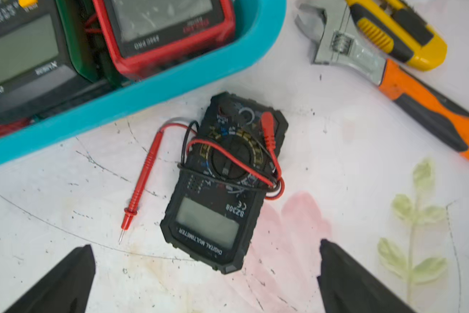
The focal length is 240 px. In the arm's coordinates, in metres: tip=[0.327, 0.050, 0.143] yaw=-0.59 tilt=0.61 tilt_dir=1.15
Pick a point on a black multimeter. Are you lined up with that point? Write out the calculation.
Black multimeter: pixel (211, 214)
Spot straight below the gripper: (217, 212)
Error right in the image ≈ -0.004 m
Error up in the image ≈ -0.001 m
Image right, in the arm's axes = (cos(yaw), sin(yaw)) = (cos(-0.59), sin(-0.59)) = (0.831, -0.556)
Image up, in the arm's axes = (-sin(yaw), cos(yaw)) = (0.556, 0.831)
Move = error right × image right + error up × image up = -0.004 × (0.831, -0.556) + (-0.001) × (0.556, 0.831) = (-0.004, 0.001) m
Goal = tip + move = (0.327, 0.050) + (-0.004, 0.001) = (0.323, 0.051) m
Distance to move = √((-0.004)² + 0.001²) = 0.004 m
Lined up (within 0.02 m)? 0.004 < 0.02, so yes
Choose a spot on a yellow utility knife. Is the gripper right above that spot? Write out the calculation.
Yellow utility knife: pixel (389, 22)
Spot straight below the gripper: (217, 212)
Error right in the image ≈ 0.140 m
Error up in the image ≈ 0.141 m
Image right, in the arm's axes = (cos(yaw), sin(yaw)) = (cos(-0.59), sin(-0.59)) = (0.831, -0.556)
Image up, in the arm's axes = (-sin(yaw), cos(yaw)) = (0.556, 0.831)
Move = error right × image right + error up × image up = 0.140 × (0.831, -0.556) + 0.141 × (0.556, 0.831) = (0.195, 0.039) m
Goal = tip + move = (0.327, 0.050) + (0.195, 0.039) = (0.522, 0.089) m
Distance to move = √(0.195² + 0.039²) = 0.199 m
Lined up (within 0.02 m)? 0.199 ≥ 0.02, so no
